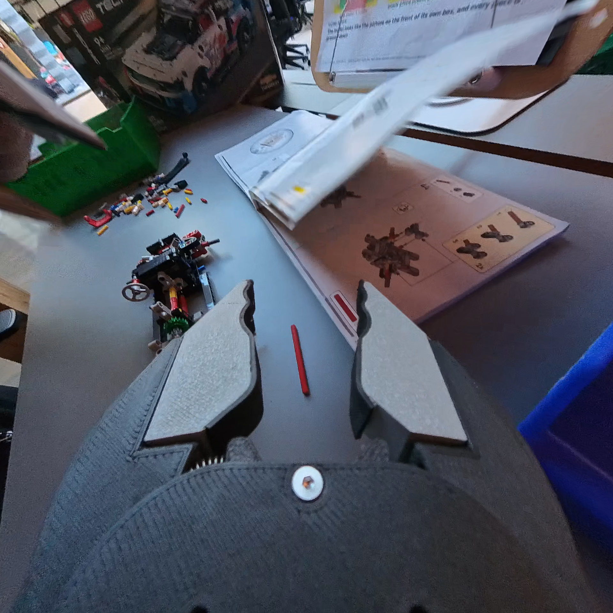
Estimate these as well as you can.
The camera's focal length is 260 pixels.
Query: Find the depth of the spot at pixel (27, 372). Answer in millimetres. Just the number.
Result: 313
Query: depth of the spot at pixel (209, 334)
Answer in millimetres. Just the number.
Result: 93
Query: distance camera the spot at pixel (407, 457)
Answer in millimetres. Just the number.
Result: 64
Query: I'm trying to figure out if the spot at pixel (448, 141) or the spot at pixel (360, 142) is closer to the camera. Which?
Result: spot at pixel (360, 142)
